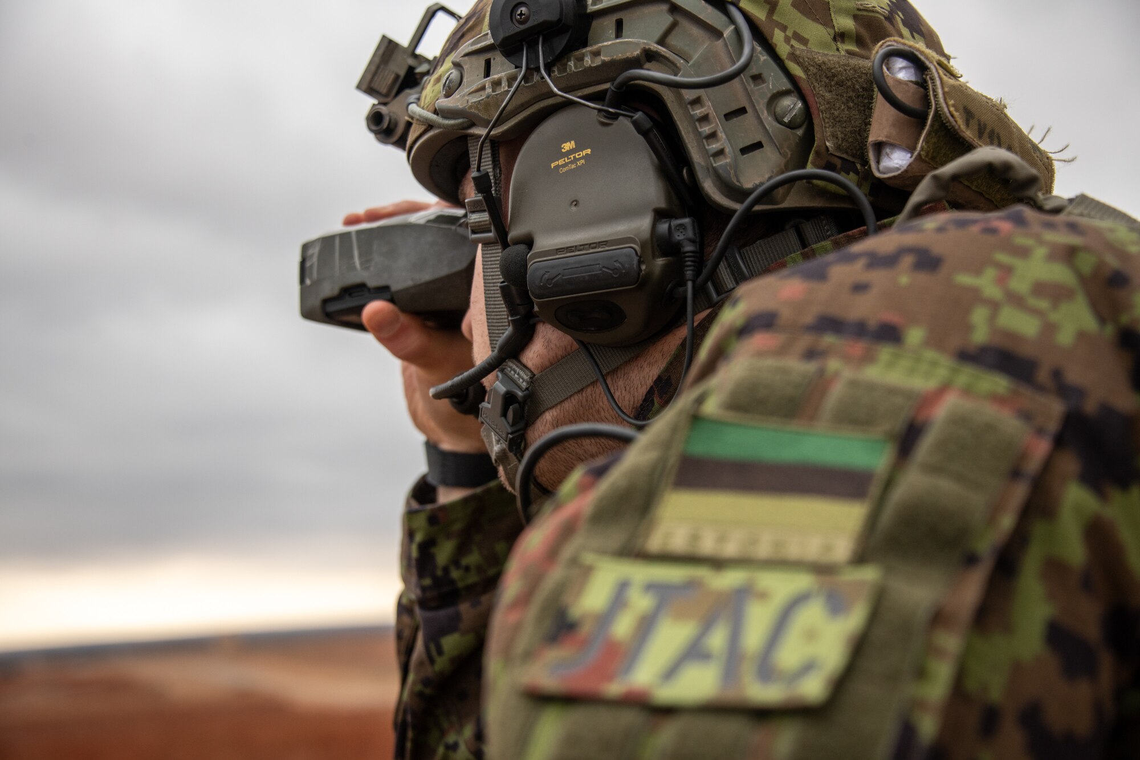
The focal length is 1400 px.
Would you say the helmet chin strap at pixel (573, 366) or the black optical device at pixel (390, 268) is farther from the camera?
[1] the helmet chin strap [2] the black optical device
2
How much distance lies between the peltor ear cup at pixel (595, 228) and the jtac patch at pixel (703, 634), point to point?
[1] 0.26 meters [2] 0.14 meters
1
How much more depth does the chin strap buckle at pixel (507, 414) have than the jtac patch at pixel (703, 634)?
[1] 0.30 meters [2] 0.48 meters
1
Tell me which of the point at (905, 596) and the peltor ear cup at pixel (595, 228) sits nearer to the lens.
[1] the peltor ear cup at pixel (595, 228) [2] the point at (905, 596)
2
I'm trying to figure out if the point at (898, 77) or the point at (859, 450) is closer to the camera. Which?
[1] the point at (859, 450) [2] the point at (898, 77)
1
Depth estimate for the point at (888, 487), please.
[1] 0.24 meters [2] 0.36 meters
2
